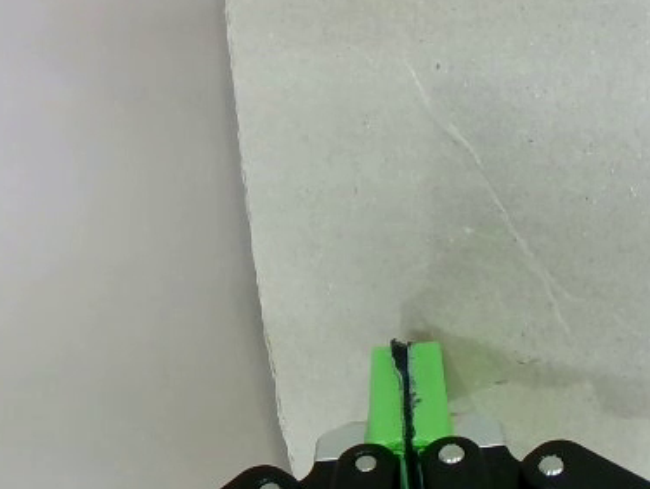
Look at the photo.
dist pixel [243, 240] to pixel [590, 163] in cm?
about 12.4 centimetres

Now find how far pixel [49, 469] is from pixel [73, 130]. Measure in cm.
about 16.8 centimetres

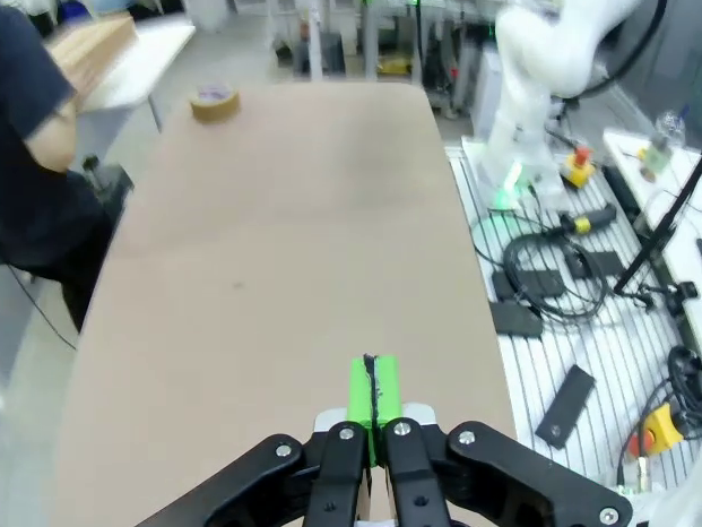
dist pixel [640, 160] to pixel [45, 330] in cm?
about 233.6 centimetres

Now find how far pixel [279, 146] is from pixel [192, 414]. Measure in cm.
about 51.8 centimetres

